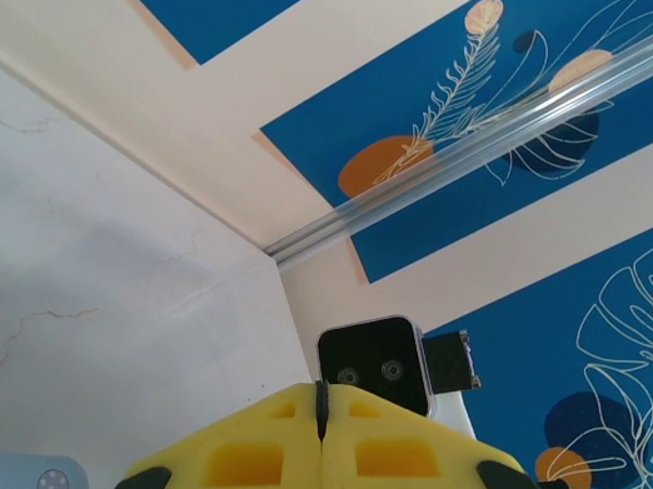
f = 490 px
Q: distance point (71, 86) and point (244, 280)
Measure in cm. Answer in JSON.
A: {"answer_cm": 32.4}
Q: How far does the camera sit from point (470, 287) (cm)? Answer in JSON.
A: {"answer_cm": 74.6}
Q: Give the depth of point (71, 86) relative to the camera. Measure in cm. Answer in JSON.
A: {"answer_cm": 49.3}
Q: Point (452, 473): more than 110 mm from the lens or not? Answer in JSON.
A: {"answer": false}
